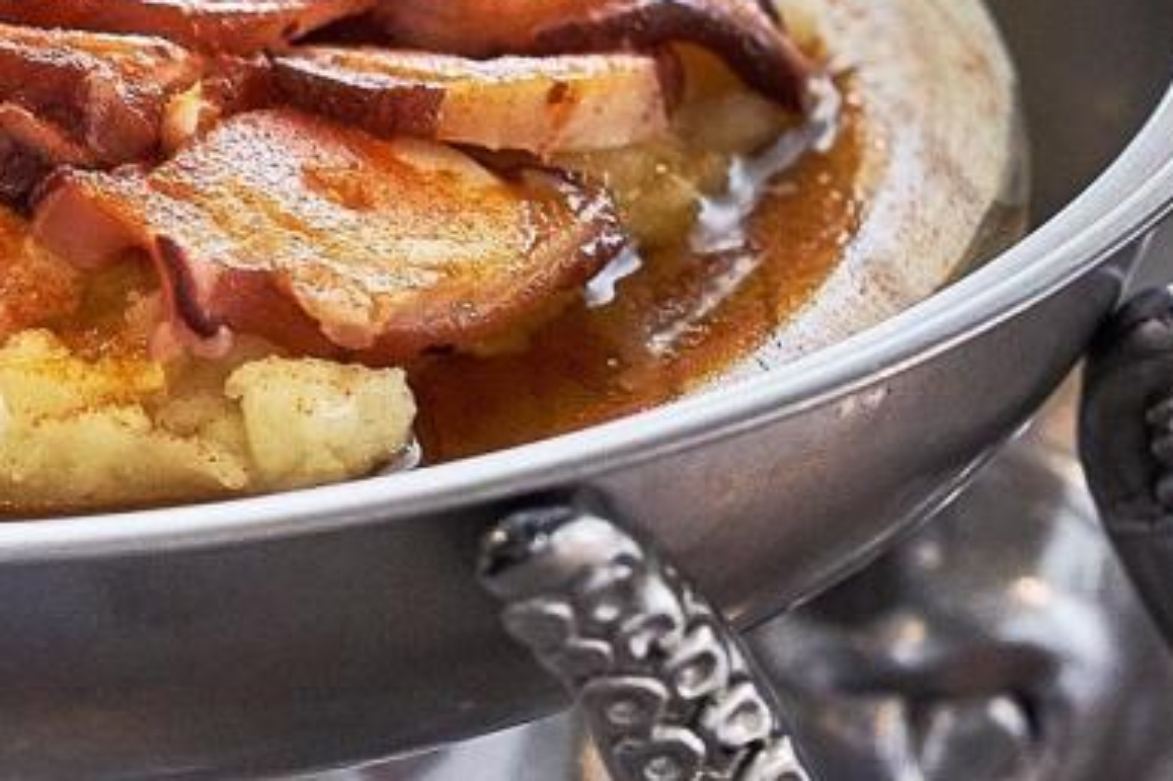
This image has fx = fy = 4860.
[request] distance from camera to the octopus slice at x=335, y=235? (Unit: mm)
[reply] 408 millimetres.
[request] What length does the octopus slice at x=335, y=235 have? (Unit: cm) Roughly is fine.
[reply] 5 centimetres.
